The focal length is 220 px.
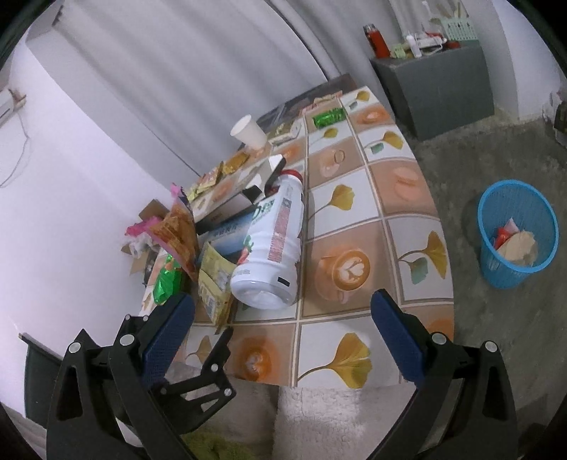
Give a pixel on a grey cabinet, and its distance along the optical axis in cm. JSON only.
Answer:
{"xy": [436, 85], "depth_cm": 59.1}

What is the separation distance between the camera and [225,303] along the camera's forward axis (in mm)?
245

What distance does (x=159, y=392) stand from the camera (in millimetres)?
145

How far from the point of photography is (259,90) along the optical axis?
1006mm

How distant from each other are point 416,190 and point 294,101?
859 millimetres

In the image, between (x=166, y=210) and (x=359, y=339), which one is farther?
(x=166, y=210)

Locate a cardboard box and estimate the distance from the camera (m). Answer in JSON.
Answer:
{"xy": [153, 210], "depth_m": 1.359}

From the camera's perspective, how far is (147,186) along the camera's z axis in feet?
4.026

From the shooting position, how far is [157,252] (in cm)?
124.6

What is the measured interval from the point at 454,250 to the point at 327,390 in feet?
2.068

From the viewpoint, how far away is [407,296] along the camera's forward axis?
16.0cm

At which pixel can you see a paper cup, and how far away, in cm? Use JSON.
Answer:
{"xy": [248, 133], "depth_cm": 50.9}

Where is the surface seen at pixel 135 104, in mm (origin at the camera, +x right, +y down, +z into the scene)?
(-981, -873, 1031)

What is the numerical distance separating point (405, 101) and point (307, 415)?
3.551 ft

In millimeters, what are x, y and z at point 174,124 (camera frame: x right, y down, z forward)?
(-698, -718, 1170)

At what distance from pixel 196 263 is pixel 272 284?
0.198 metres

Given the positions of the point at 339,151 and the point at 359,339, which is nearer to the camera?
the point at 359,339

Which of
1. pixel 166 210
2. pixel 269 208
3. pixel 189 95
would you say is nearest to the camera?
pixel 269 208

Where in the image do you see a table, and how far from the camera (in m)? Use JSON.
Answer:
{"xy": [408, 198], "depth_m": 0.218}

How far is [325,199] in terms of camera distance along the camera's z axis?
288 mm

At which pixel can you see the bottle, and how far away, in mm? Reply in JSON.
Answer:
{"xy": [273, 248], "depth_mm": 207}

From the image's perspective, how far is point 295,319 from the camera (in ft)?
0.689

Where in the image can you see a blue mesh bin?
(514, 230)
